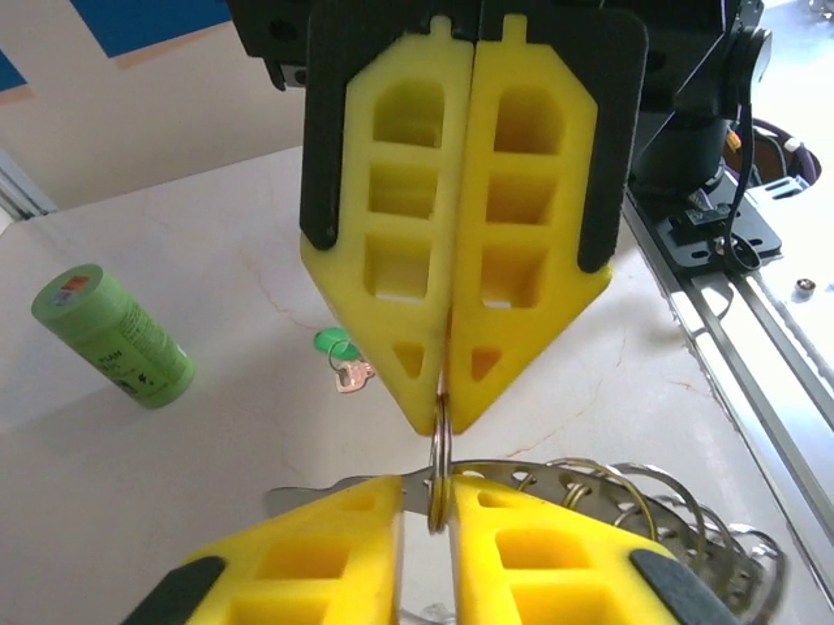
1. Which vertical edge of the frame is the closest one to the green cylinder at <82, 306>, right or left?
Left.
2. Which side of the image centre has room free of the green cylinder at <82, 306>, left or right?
Right.
